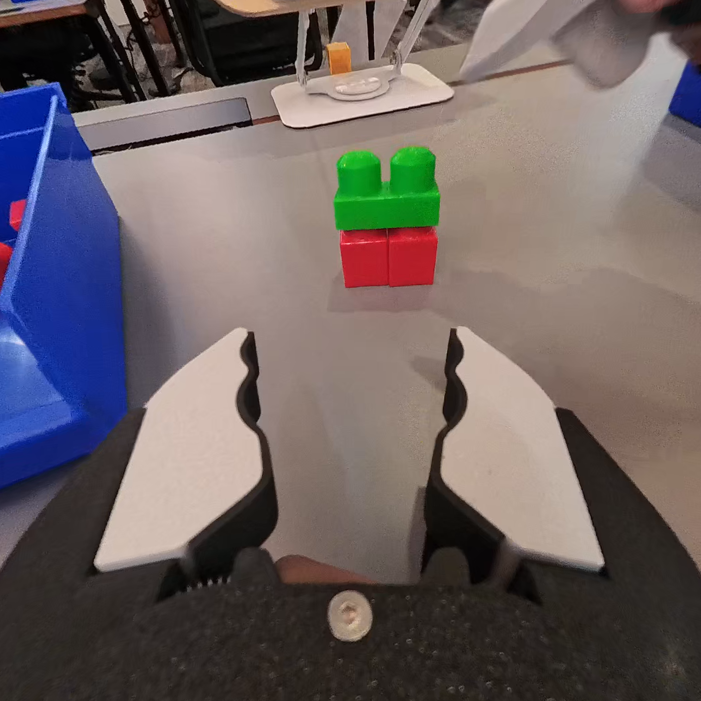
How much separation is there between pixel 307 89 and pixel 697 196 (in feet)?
1.528

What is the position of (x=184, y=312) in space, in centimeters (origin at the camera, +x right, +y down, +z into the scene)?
(-12.0, -2.7, 27.2)

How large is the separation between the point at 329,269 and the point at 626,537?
0.252m

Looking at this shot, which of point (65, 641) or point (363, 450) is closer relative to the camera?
point (65, 641)

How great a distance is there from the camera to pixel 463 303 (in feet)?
0.830

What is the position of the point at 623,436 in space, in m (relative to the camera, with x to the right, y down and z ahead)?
(0.138, 0.044, 0.185)

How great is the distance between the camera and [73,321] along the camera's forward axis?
179 millimetres

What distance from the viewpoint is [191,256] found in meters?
0.314

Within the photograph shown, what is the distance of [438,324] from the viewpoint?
0.243m

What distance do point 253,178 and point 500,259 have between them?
0.865ft

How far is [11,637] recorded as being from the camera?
50mm

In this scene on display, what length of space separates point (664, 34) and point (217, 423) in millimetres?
857

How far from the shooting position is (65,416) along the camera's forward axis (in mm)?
160

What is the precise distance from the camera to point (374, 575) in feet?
0.515

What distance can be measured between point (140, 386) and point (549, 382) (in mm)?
244

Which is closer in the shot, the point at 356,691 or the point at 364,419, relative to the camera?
the point at 356,691

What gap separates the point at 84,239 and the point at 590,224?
36.2 centimetres

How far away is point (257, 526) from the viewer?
72mm

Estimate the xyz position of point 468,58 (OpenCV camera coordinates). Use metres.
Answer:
(0.049, -0.120, 0.155)

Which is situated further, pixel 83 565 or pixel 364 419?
pixel 364 419

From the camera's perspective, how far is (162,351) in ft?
0.817
